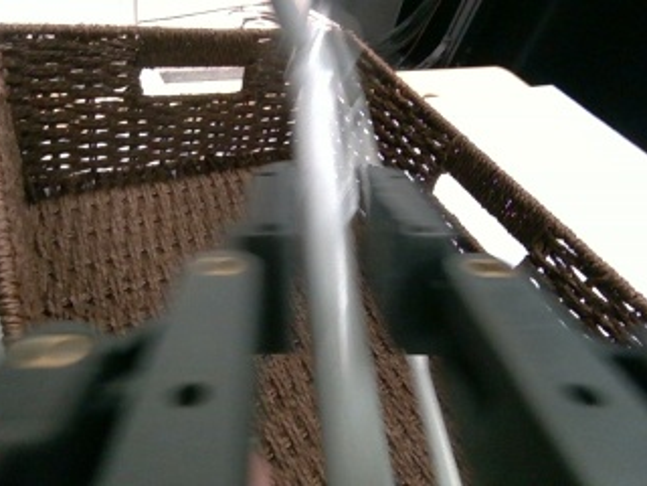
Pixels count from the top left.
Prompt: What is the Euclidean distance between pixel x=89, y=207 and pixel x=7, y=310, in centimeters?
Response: Between pixel x=89, y=207 and pixel x=7, y=310, the distance is 20.3 centimetres.

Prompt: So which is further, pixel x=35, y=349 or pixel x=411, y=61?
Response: Between pixel x=35, y=349 and pixel x=411, y=61, the object deeper in the scene is pixel x=411, y=61.

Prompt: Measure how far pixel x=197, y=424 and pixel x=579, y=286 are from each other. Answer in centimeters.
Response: Going straight from pixel x=197, y=424 to pixel x=579, y=286 covers 25.1 centimetres.

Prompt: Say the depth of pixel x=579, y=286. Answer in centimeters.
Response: Measured from the camera, pixel x=579, y=286 is 24.8 centimetres away.

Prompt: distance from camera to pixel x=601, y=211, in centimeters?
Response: The depth at pixel x=601, y=211 is 51.8 centimetres.

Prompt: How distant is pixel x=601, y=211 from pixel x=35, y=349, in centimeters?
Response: Taking depth into account, pixel x=35, y=349 and pixel x=601, y=211 are 58.5 centimetres apart.

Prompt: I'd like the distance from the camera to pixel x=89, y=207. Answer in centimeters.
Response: The camera is separated from pixel x=89, y=207 by 30.6 centimetres.

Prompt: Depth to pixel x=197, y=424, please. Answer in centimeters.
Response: Seen from the camera, pixel x=197, y=424 lies at a depth of 5.0 centimetres.

